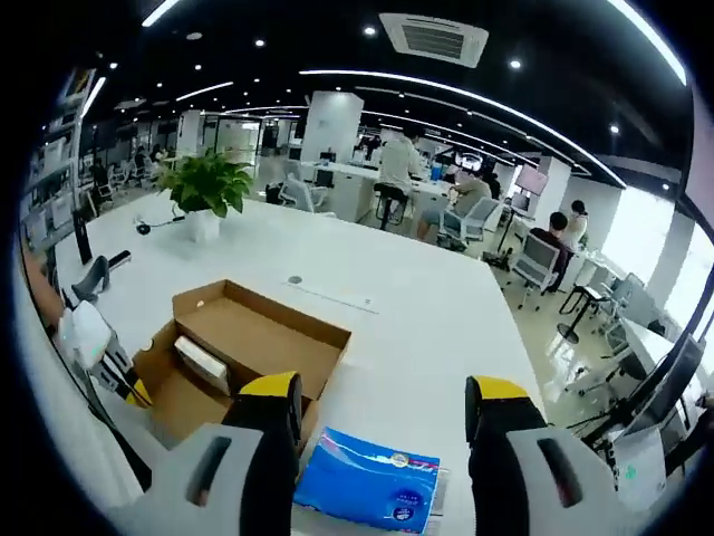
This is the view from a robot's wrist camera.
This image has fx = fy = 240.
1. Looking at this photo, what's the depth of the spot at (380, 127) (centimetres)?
536.4 cm
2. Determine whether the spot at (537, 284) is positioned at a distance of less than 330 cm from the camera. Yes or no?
yes
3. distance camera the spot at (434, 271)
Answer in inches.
34.3 in
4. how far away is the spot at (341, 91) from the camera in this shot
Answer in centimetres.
435.2 cm
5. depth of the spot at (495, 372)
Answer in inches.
19.0 in
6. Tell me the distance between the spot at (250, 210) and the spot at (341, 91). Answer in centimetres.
523.4 cm
